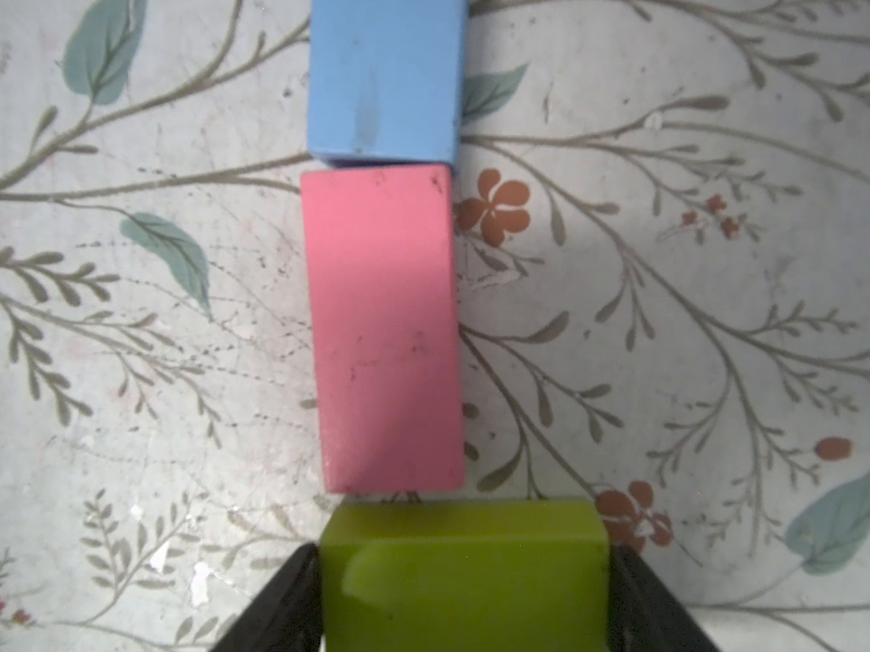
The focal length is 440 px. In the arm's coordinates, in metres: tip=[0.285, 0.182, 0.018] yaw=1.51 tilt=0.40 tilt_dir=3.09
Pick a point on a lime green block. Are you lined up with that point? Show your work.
Lime green block: at (463, 592)
Where the gripper would land: (472, 569)
Offset right in the picture ≈ -0.002 m
Offset up in the picture ≈ -0.001 m
Picture right, in the arm's axes = (cos(yaw), sin(yaw)) = (cos(1.51), sin(1.51)) = (0.061, 0.998)
Picture up, in the arm's axes = (-sin(yaw), cos(yaw)) = (-0.998, 0.061)
Move = offset right * picture right + offset up * picture up = -0.002 * (0.061, 0.998) + (-0.001) * (-0.998, 0.061) = (0.001, -0.002) m
Goal = tip + move = (0.285, 0.182) + (0.001, -0.002) = (0.286, 0.180) m
Length of the move = sqrt(0.001^2 + (-0.002)^2) = 0.002 m
Lined up (within 0.02 m)? 0.002 < 0.02, so yes
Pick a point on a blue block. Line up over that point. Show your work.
Blue block: at (384, 54)
Where the gripper would land: (472, 569)
Offset right in the picture ≈ -0.017 m
Offset up in the picture ≈ 0.097 m
Picture right, in the arm's axes = (cos(yaw), sin(yaw)) = (cos(1.51), sin(1.51)) = (0.061, 0.998)
Picture up, in the arm's axes = (-sin(yaw), cos(yaw)) = (-0.998, 0.061)
Move = offset right * picture right + offset up * picture up = -0.017 * (0.061, 0.998) + 0.097 * (-0.998, 0.061) = (-0.098, -0.011) m
Goal = tip + move = (0.285, 0.182) + (-0.098, -0.011) = (0.187, 0.171) m
Length of the move = sqrt((-0.098)^2 + (-0.011)^2) = 0.099 m
Lined up before the move (within 0.02 m)? 0.099 >= 0.02, so no
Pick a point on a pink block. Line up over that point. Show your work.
Pink block: at (384, 330)
Where the gripper would land: (472, 569)
Offset right in the picture ≈ -0.018 m
Offset up in the picture ≈ 0.049 m
Picture right, in the arm's axes = (cos(yaw), sin(yaw)) = (cos(1.51), sin(1.51)) = (0.061, 0.998)
Picture up, in the arm's axes = (-sin(yaw), cos(yaw)) = (-0.998, 0.061)
Move = offset right * picture right + offset up * picture up = -0.018 * (0.061, 0.998) + 0.049 * (-0.998, 0.061) = (-0.050, -0.015) m
Goal = tip + move = (0.285, 0.182) + (-0.050, -0.015) = (0.235, 0.167) m
Length of the move = sqrt((-0.050)^2 + (-0.015)^2) = 0.052 m
Lined up before the move (within 0.02 m)? 0.052 >= 0.02, so no
